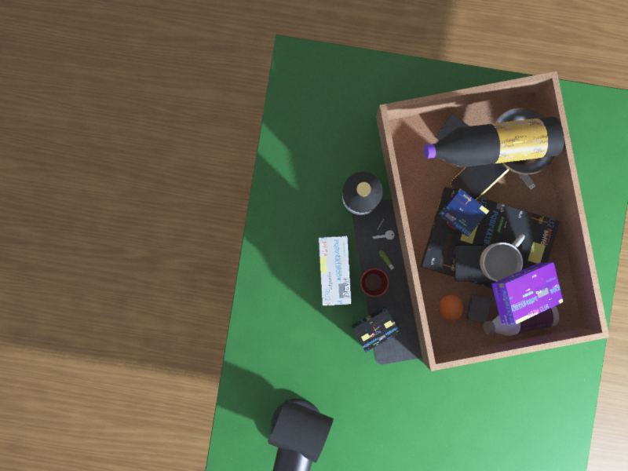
- How far into the scene is the mug at 502,260, counting from the camera?
(A) 2.81m (B) 3.99m (C) 5.65m (D) 1.98m
- A
- i need the depth for the bottle at 499,142
(A) 1.57m (B) 4.45m (C) 2.64m
- C
- Say the depth of the point at 443,315.
(A) 0.89m (B) 1.59m (C) 2.86m
- C
